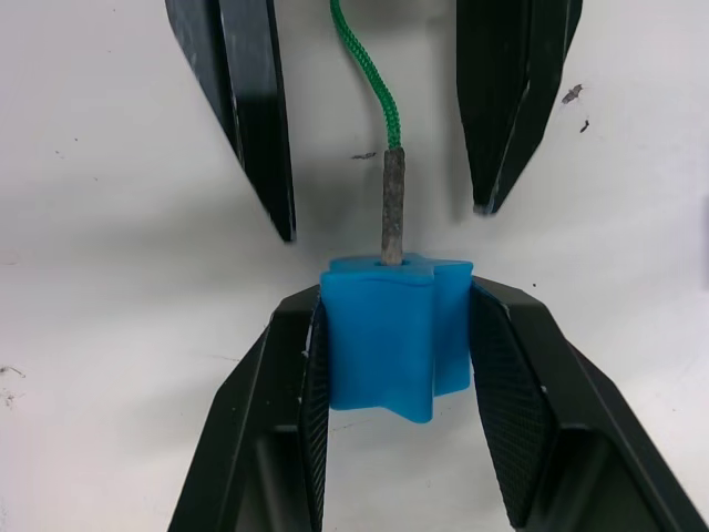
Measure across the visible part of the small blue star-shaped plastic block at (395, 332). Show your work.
Real size ≈ 2.8 cm
Edge pixels: (394, 411), (397, 266)
Size in pixels = √((397 - 394)² + (411 - 266)²) = 145 px
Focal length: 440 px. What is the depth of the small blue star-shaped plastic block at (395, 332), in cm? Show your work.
Distance from the camera = focal length × real size / size in pixels = 440 × 2.8 / 145 = 8.5 cm
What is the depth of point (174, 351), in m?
0.102
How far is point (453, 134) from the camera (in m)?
0.114
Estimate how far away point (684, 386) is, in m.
0.127
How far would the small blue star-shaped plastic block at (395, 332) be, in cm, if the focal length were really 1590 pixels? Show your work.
Distance from the camera = focal length × real size / size in pixels = 1590 × 2.8 / 145 = 30.7 cm
